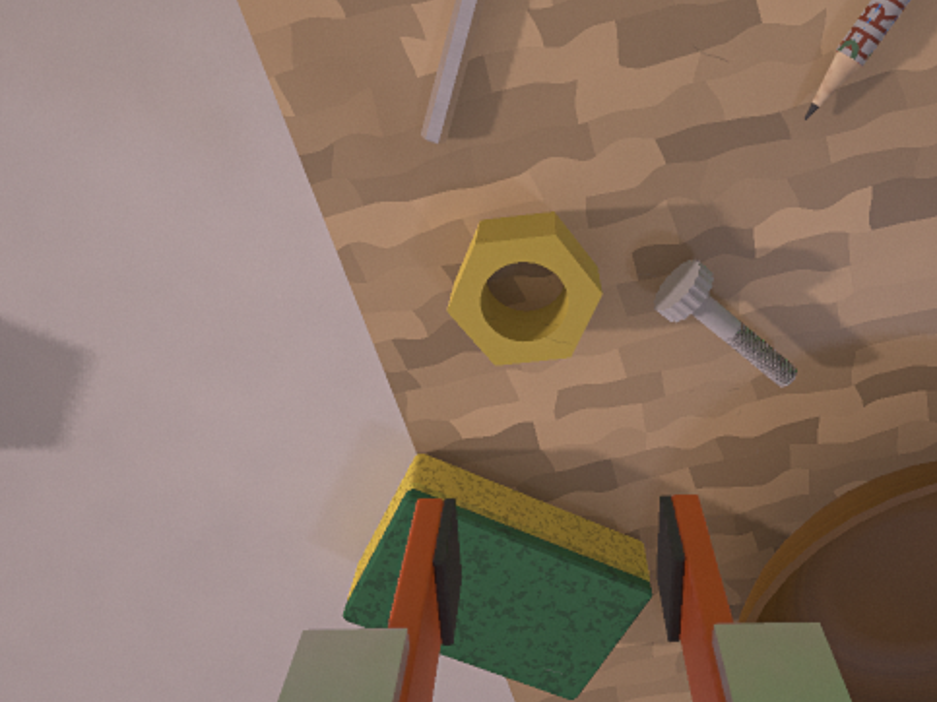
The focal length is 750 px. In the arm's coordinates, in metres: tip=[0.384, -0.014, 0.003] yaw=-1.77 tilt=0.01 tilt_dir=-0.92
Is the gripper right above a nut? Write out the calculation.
Nut: at (524, 326)
Going straight down, the gripper lands at: (552, 338)
Gap right in the picture ≈ -0.009 m
Gap up in the picture ≈ -0.002 m
Picture right, in the arm's axes = (cos(yaw), sin(yaw)) = (cos(-1.77), sin(-1.77)) = (-0.198, -0.980)
Picture up, in the arm's axes = (-sin(yaw), cos(yaw)) = (0.980, -0.198)
Move = gap right × picture right + gap up × picture up = -0.009 × (-0.198, -0.980) + (-0.002) × (0.980, -0.198) = (0.000, 0.009) m
Goal = tip + move = (0.384, -0.014) + (0.000, 0.009) = (0.384, -0.005) m
Distance to move = √(0.000² + 0.009²) = 0.009 m
Lined up (within 0.02 m)? 0.009 < 0.02, so yes
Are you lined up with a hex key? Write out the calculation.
Hex key: at (466, 2)
Going straight down, the gripper lands at: (552, 338)
Gap right in the picture ≈ -0.020 m
Gap up in the picture ≈ 0.091 m
Picture right, in the arm's axes = (cos(yaw), sin(yaw)) = (cos(-1.77), sin(-1.77)) = (-0.198, -0.980)
Picture up, in the arm's axes = (-sin(yaw), cos(yaw)) = (0.980, -0.198)
Move = gap right × picture right + gap up × picture up = -0.020 × (-0.198, -0.980) + 0.091 × (0.980, -0.198) = (0.093, 0.002) m
Goal = tip + move = (0.384, -0.014) + (0.093, 0.002) = (0.477, -0.012) m
Distance to move = √(0.093² + 0.002²) = 0.093 m
Lined up (within 0.02 m)? 0.093 ≥ 0.02, so no
